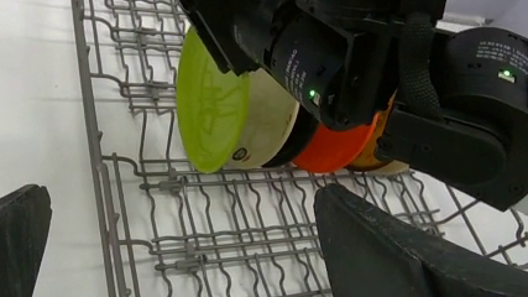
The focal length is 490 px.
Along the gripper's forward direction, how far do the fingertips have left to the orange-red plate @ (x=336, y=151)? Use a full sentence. For the fingertips to be even with the orange-red plate @ (x=336, y=151), the arm must advance 22.2cm.
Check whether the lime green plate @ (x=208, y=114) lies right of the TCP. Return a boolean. True
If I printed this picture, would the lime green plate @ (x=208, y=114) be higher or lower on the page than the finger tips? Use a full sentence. The lime green plate @ (x=208, y=114) is higher in the picture.
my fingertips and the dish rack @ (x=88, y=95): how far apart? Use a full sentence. The distance separating the dish rack @ (x=88, y=95) from the fingertips is 30.3cm.
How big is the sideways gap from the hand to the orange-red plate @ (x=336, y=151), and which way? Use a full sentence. Compared with the fingertips, the orange-red plate @ (x=336, y=151) sits off to the side by 14.6cm to the right.
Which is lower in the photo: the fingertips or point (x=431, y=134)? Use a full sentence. The fingertips are lower in the photo.
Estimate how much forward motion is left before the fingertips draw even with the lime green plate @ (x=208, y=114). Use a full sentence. In the pointing direction, the distance still to close between the jaws and the lime green plate @ (x=208, y=114) is 21.7cm.
